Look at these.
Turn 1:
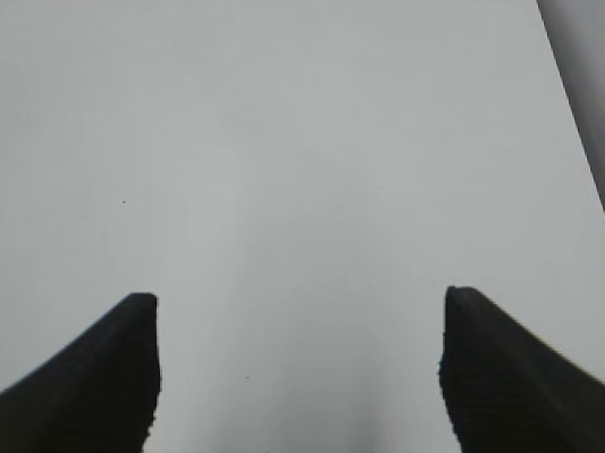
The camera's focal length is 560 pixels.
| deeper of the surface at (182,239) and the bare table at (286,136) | the bare table at (286,136) |
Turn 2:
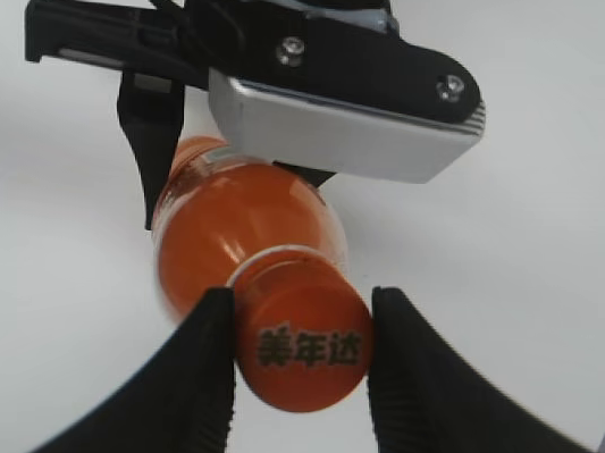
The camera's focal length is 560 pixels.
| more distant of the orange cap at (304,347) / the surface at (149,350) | the surface at (149,350) |
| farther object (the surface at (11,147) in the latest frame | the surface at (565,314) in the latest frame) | the surface at (565,314) in the latest frame |
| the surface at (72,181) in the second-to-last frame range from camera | 15.6 inches |
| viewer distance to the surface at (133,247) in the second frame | 13.2 inches |
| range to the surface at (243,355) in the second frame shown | 4.4 inches |
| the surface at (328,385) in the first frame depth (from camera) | 13.3 inches |
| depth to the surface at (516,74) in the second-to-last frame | 20.8 inches |
